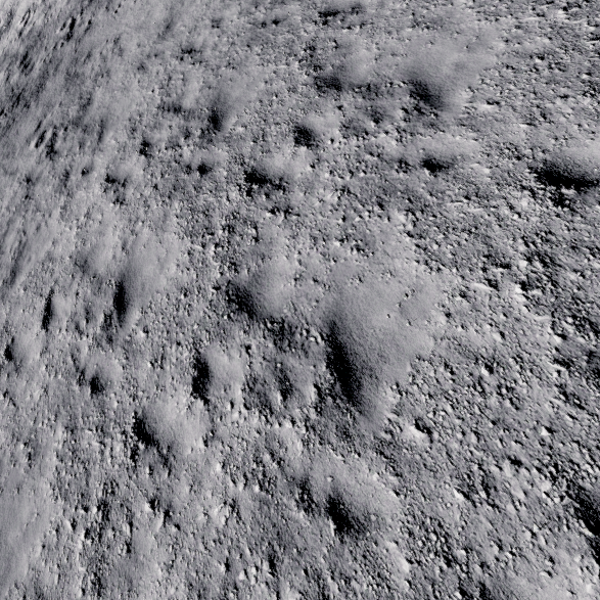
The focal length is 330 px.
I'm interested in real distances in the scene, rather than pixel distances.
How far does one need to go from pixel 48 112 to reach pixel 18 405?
1022cm

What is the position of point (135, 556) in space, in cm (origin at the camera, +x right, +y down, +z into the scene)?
(-186, 290, 381)

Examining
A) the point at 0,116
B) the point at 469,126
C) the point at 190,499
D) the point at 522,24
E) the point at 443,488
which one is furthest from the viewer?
the point at 0,116

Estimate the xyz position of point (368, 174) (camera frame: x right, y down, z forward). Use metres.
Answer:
(0.96, -1.76, 4.51)

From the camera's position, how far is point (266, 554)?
3.27m

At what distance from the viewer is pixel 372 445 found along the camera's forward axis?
10.7 feet

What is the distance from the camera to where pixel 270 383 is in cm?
393

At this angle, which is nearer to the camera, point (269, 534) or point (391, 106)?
point (269, 534)

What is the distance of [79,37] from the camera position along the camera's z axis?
1279 centimetres

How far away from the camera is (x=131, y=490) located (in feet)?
13.6

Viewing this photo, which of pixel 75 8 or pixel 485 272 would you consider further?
pixel 75 8

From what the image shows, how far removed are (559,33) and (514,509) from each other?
5.62 metres

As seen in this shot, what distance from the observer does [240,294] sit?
4.61 metres

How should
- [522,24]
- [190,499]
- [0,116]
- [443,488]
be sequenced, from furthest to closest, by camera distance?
[0,116]
[522,24]
[190,499]
[443,488]

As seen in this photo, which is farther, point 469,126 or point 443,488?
point 469,126

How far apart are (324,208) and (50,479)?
5485 mm

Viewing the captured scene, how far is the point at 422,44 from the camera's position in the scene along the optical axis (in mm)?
5052

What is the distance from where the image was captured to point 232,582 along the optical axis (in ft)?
10.8

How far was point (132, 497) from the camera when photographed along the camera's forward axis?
4.11 meters

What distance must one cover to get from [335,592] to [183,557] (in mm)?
1694

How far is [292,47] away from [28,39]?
18.7 metres

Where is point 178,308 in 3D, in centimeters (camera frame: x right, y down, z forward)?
(-185, 12, 500)

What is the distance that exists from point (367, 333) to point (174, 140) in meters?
6.07
